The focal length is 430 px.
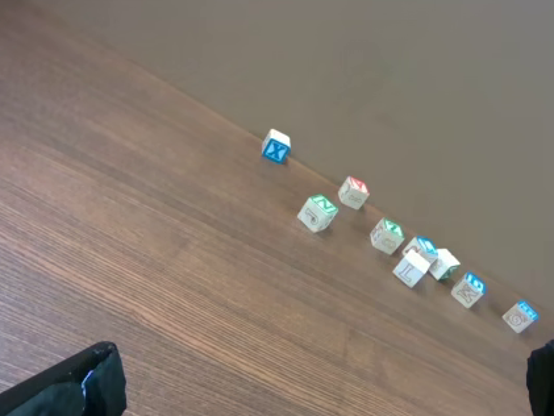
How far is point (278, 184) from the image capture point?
536mm

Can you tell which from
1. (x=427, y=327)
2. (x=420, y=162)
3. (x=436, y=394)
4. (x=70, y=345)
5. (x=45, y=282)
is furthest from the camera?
(x=420, y=162)

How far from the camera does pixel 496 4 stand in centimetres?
48.1

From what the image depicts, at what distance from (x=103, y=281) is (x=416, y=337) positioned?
295 millimetres

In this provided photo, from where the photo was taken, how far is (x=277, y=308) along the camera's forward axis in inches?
14.14

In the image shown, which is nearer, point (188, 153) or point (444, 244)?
point (188, 153)

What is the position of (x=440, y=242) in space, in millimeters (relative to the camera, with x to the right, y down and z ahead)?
(253, 54, 635)

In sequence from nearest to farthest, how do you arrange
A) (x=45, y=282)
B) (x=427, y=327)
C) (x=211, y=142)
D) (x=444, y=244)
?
(x=45, y=282)
(x=427, y=327)
(x=211, y=142)
(x=444, y=244)

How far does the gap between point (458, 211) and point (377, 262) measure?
0.627 feet

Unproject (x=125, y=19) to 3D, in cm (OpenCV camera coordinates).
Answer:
(-19.6, -24.8, 59.3)

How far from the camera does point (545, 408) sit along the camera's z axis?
0.275ft

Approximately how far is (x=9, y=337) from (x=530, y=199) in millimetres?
607

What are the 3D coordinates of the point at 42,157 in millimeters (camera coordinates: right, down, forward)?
(-187, -41, 373)

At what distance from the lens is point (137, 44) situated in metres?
0.605

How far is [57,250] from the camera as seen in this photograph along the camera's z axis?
0.306 metres

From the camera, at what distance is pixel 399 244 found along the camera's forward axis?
0.525 meters

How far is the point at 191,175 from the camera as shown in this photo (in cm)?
45.7

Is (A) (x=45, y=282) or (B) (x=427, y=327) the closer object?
(A) (x=45, y=282)

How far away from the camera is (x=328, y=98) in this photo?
0.578 m

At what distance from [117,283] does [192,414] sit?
0.103 m

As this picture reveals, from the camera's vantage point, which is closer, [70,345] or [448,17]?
[70,345]

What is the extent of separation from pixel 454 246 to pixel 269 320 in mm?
404

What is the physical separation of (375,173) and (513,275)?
0.281m
